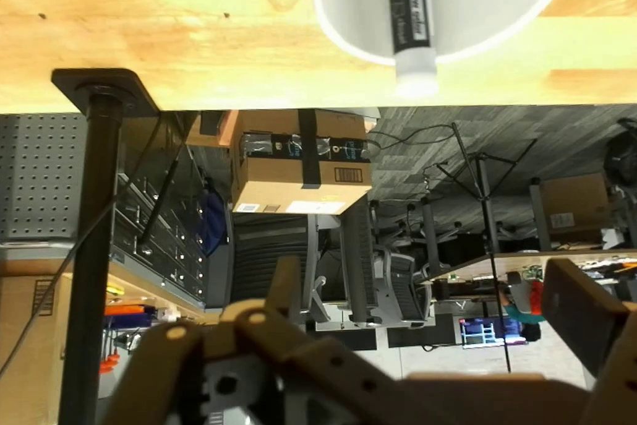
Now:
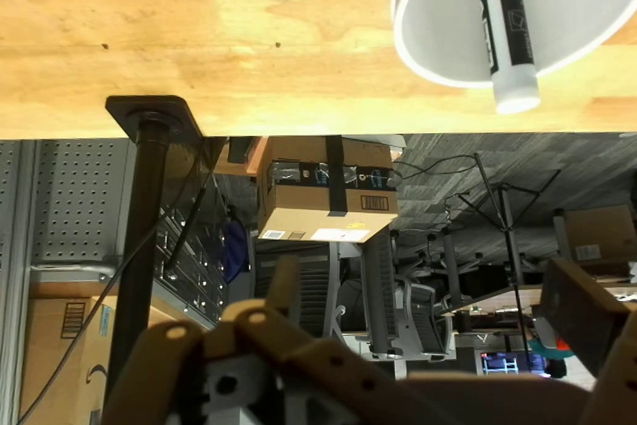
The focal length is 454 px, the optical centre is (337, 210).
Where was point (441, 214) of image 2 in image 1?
[420, 185]
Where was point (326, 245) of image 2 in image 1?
[304, 217]
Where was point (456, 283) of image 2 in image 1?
[435, 251]
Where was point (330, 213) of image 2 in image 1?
[304, 185]
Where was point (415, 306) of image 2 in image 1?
[395, 275]
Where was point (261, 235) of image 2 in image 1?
[235, 208]
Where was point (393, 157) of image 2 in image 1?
[367, 128]
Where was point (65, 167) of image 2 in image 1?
[28, 141]
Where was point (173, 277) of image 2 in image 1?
[148, 252]
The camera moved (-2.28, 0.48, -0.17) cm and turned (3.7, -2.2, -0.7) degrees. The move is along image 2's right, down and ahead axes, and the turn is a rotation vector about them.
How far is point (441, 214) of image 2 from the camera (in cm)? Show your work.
Match in image 1: (420, 185)
Lens distortion: small
With the camera's turn undone = (420, 185) rotated by (-3.7, 2.2, 0.7) degrees = (438, 215)
Disparity in x = 438 − 441 = -3 px, too small to triangulate
Depth by eye ≈ 350.2 cm
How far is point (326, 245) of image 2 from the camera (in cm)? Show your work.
Match in image 1: (304, 217)
Lens distortion: small
With the camera's turn undone = (304, 217) rotated by (-3.7, 2.2, 0.7) degrees = (321, 246)
Disparity in x = 321 − 326 = -5 px, too small to triangulate
Depth by eye ≈ 213.6 cm
